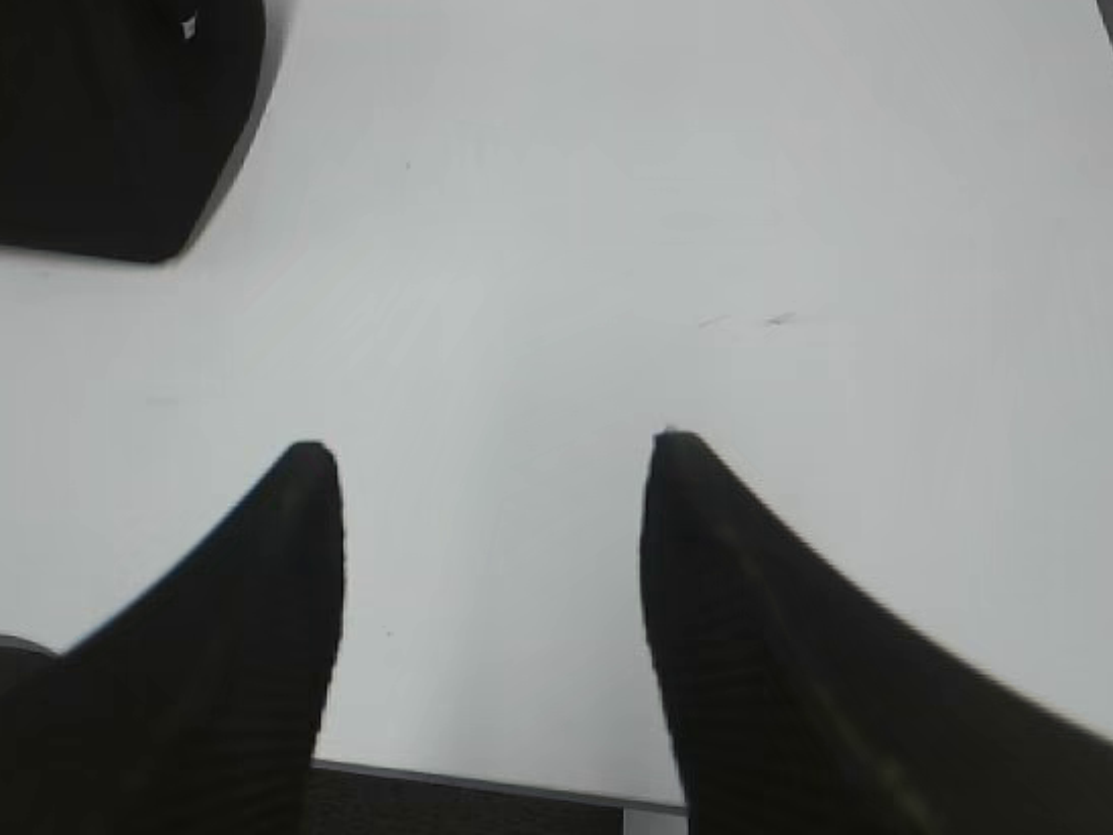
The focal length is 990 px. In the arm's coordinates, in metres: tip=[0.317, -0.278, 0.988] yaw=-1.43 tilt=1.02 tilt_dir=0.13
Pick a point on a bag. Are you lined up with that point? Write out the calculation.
Bag: at (59, 43)
Where the gripper would land, going straight down: (472, 802)
Gap right in the image ≈ -0.142 m
Gap up in the image ≈ 0.224 m
Image right, in the arm's axes = (cos(yaw), sin(yaw)) = (cos(-1.43), sin(-1.43)) = (0.140, -0.990)
Image up, in the arm's axes = (-sin(yaw), cos(yaw)) = (0.990, 0.140)
Move = gap right * image right + gap up * image up = -0.142 * (0.140, -0.990) + 0.224 * (0.990, 0.140) = (0.202, 0.172) m
Goal = tip + move = (0.317, -0.278) + (0.202, 0.172) = (0.519, -0.106) m
Distance to move = sqrt(0.202^2 + 0.172^2) = 0.265 m
Lined up (within 0.02 m)? 0.265 >= 0.02, so no
